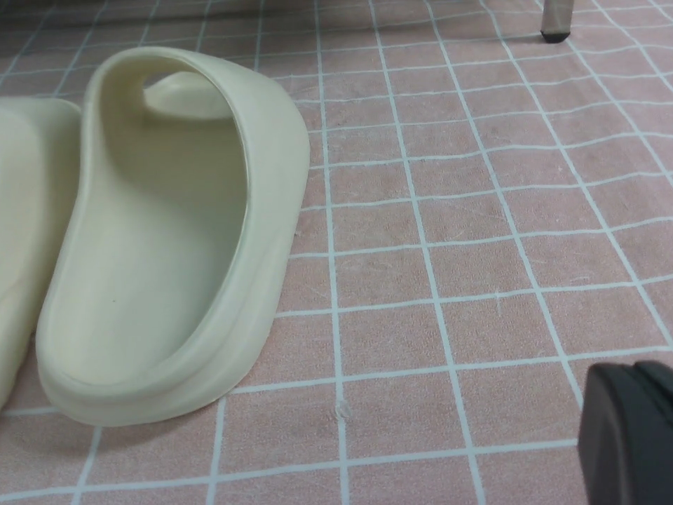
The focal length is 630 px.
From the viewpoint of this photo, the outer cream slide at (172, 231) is 13 inches away.
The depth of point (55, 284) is 11 inches.
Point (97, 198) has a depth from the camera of 12 inches.
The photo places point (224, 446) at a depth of 10 inches.
